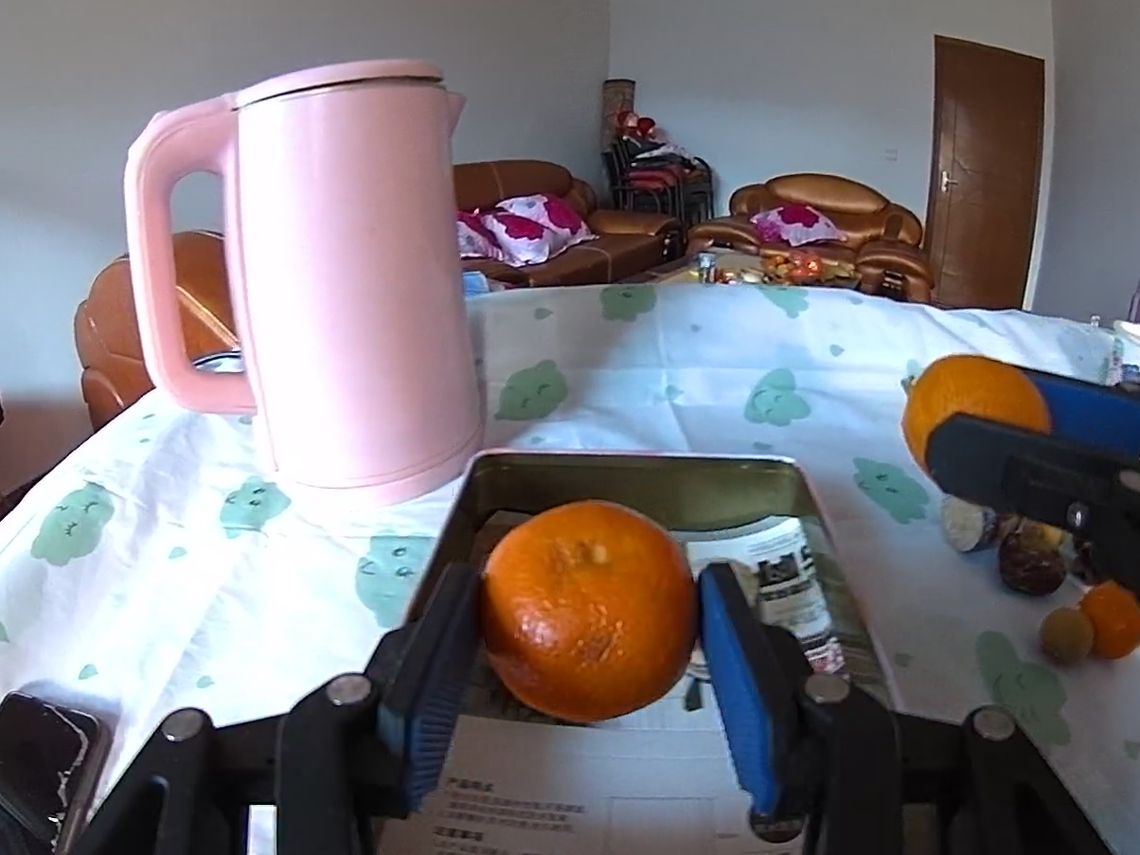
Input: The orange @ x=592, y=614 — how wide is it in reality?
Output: approx. 4.3 centimetres
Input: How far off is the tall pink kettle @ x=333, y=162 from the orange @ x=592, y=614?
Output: approx. 23.2 centimetres
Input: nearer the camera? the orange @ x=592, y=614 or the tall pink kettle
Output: the orange
